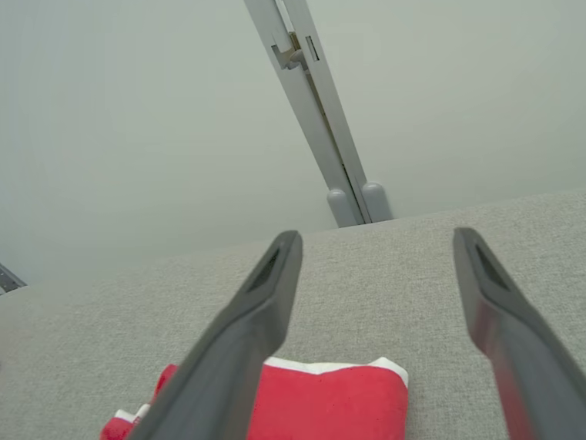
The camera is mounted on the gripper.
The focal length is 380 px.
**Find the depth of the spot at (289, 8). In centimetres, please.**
around 52.4 cm

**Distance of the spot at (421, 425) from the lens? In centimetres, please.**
around 22.3 cm

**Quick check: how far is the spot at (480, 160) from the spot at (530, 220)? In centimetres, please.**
around 30.7 cm

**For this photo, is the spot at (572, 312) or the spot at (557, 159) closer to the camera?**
the spot at (572, 312)

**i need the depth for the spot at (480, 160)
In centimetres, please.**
around 58.9 cm

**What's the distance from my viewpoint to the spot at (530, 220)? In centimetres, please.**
around 31.5 cm

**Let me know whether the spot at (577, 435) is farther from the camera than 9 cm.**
no

